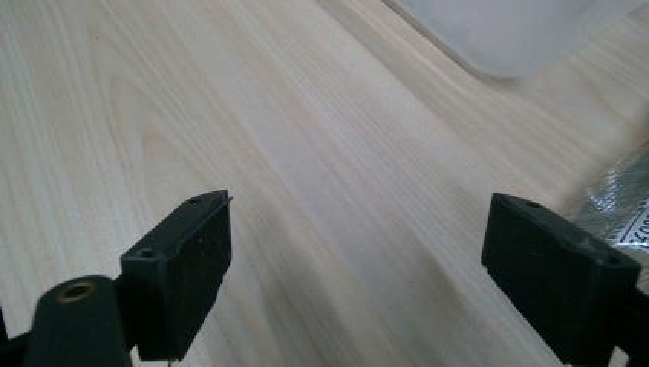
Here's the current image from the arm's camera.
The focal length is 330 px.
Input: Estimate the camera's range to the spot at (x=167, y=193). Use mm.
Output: Around 135 mm
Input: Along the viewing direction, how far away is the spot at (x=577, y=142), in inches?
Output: Around 5.7 in
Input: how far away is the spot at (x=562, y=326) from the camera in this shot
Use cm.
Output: Around 6.8 cm
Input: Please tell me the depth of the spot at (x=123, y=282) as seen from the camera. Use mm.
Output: Around 60 mm
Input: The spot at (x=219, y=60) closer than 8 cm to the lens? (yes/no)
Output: No
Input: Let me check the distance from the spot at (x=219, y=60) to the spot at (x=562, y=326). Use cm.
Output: Around 17.0 cm
